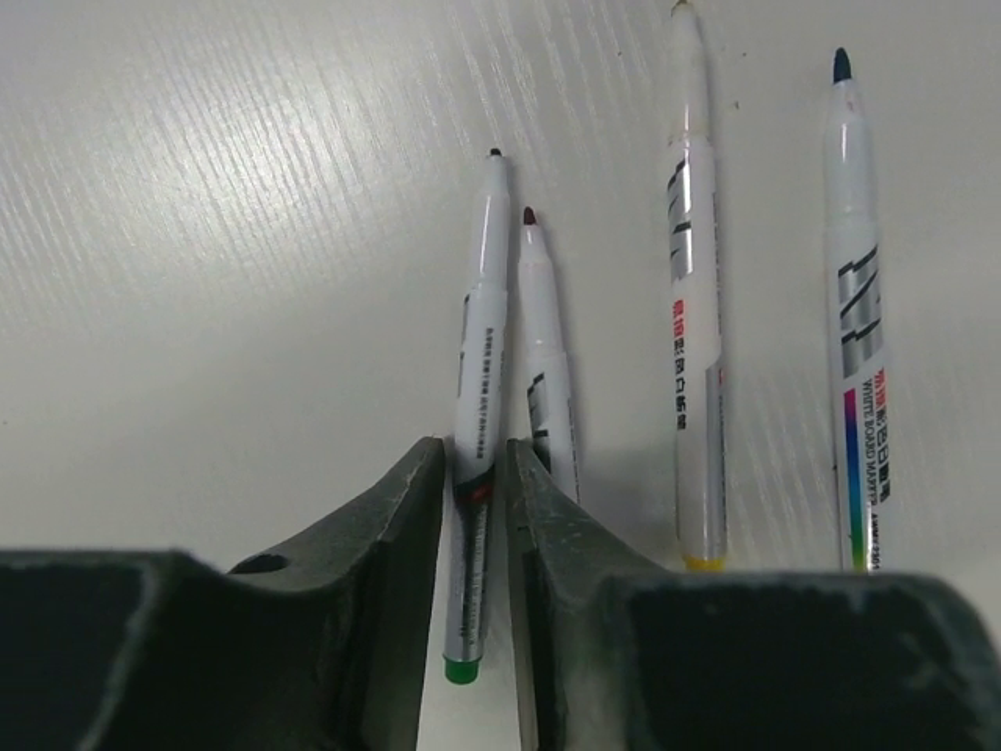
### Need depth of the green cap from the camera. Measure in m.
0.156 m

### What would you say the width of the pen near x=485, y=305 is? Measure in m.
0.010 m

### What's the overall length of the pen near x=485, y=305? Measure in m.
0.131 m

